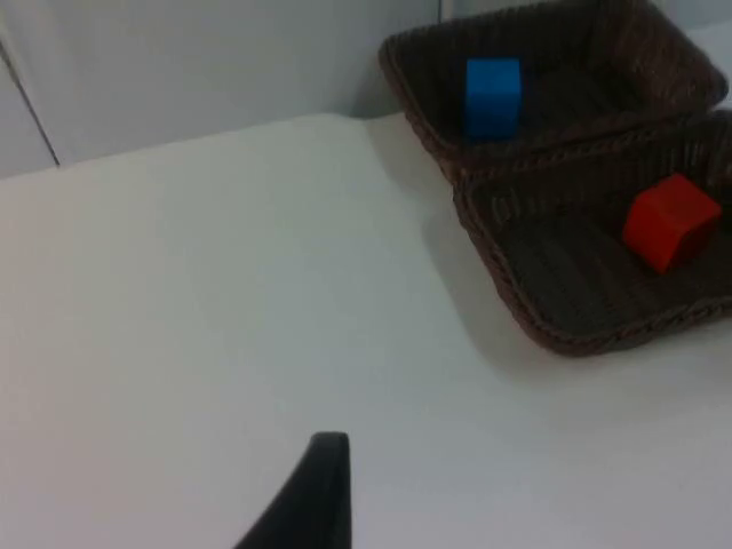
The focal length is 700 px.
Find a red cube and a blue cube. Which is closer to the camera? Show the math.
Red cube: pixel (671, 223), depth ≈ 54.5 cm
Blue cube: pixel (494, 79), depth ≈ 64.8 cm
Depths: 54.5 < 64.8
Closer to the camera: red cube
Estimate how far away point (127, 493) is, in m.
0.49
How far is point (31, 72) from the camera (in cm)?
61.8
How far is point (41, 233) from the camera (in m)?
0.64
